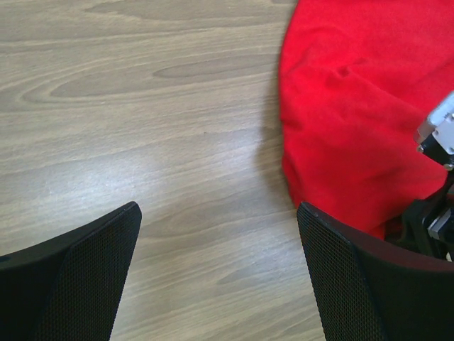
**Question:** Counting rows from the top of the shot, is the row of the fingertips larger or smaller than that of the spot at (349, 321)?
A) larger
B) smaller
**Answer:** B

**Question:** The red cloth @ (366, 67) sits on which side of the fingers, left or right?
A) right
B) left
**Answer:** A

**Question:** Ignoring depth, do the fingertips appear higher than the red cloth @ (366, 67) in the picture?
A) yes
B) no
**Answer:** B

